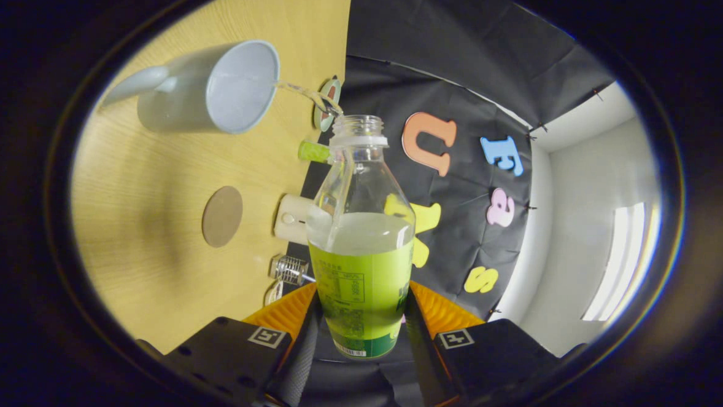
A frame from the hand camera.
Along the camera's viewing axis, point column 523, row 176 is 976 millimeters out.
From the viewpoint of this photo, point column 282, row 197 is 626 millimeters away.
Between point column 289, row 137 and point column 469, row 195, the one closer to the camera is point column 289, row 137.
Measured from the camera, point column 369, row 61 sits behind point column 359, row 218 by 687 millimeters.
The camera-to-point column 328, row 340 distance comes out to 719 millimeters.
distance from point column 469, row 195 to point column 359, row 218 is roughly 991 millimeters
